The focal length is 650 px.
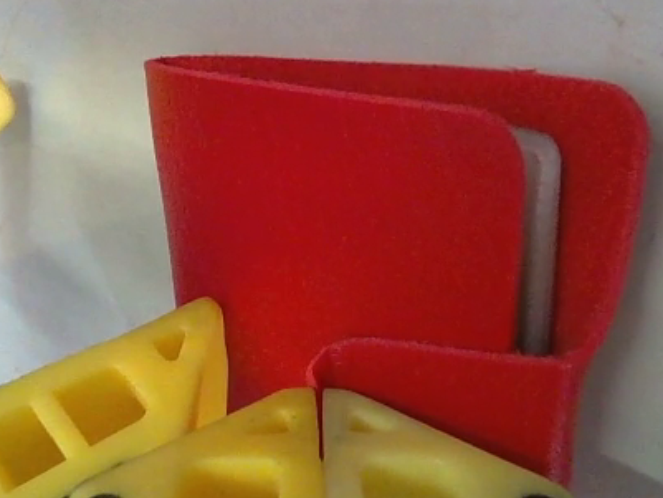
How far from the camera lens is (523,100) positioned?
7.7 centimetres

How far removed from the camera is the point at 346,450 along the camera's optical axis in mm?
75

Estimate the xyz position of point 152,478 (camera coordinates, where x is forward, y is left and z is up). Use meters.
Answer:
(0.069, 0.019, -0.024)

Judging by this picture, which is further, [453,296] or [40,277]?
[40,277]

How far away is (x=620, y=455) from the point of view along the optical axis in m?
0.089

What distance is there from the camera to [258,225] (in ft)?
0.332

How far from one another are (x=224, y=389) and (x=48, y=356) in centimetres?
12.6

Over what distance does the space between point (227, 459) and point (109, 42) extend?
0.098m

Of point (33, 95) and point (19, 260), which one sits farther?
point (19, 260)

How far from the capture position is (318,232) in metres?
0.093

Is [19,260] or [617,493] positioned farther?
[19,260]

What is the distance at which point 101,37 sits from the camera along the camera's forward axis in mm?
136

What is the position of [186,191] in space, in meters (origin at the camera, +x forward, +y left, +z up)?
(0.111, 0.025, 0.010)

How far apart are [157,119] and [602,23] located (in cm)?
7.3

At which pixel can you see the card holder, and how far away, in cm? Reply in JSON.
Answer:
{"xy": [349, 225], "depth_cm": 8.9}

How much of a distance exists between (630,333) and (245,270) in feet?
0.186

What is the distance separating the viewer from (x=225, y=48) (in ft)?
0.368

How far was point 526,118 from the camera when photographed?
7.8cm
